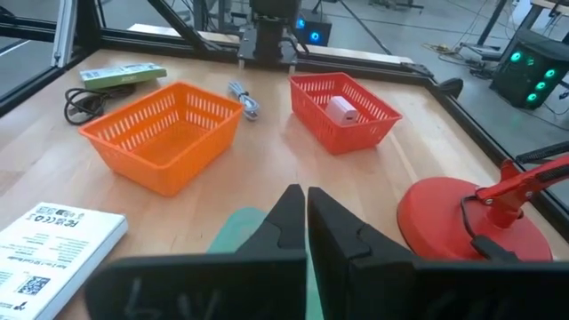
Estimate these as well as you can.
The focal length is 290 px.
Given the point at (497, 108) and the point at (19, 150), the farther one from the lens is the point at (497, 108).
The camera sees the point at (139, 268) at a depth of 1.3 inches.
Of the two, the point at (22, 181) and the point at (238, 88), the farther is the point at (238, 88).
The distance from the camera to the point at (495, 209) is 11.9 inches.
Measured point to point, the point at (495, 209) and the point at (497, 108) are 126.6 inches apart.
